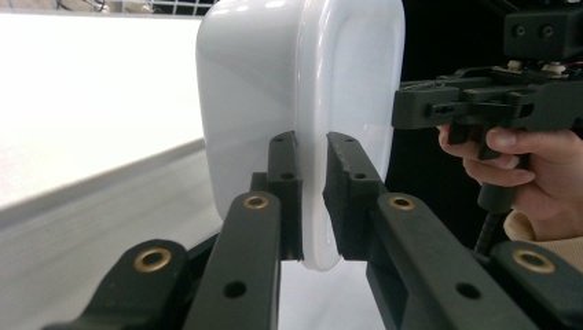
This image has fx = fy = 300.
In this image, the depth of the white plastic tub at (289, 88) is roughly 0.13 m.
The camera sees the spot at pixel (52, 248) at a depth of 0.28 m.
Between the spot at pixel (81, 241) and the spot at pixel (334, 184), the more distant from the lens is the spot at pixel (81, 241).
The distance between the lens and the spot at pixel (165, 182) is 0.39 m.
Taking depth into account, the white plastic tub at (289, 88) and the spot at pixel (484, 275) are 0.10 m apart.
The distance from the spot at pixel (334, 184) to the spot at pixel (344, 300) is 0.35 m.
